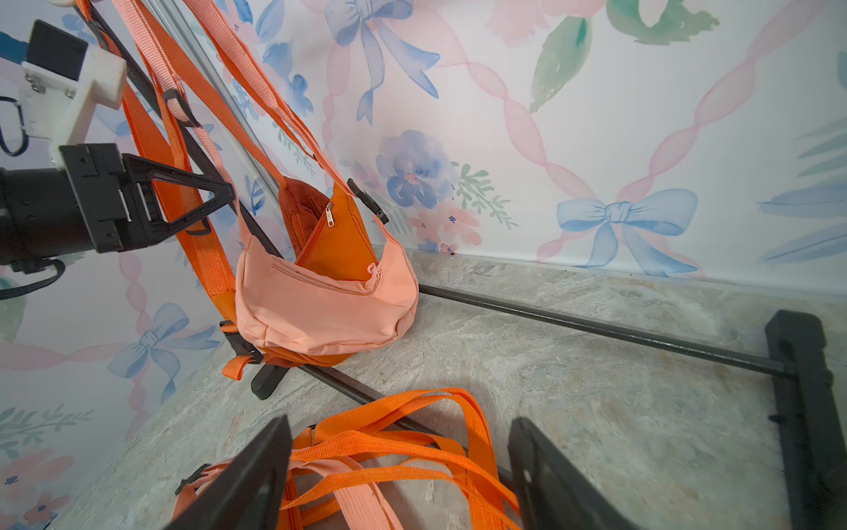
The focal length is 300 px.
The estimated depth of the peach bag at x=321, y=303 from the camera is 39.3 cm.
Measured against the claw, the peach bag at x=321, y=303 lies left.
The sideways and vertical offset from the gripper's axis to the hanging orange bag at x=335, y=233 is 11.0 cm left and 7.4 cm down.
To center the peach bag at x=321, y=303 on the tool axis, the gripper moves 11.3 cm left and 13.0 cm down.
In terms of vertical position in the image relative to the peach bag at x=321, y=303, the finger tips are further down.
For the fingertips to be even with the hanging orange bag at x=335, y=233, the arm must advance 36.3 cm.
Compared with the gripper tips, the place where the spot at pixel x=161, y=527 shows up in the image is lower.
